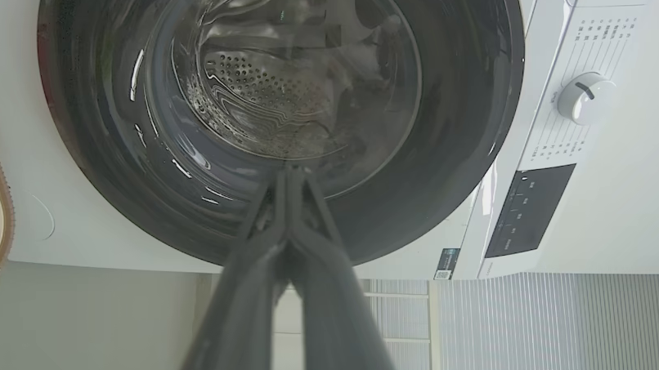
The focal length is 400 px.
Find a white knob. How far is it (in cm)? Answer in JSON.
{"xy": [586, 98], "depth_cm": 43.5}
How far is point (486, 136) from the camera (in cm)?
43.4
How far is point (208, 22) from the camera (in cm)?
46.9
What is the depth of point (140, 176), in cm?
49.2
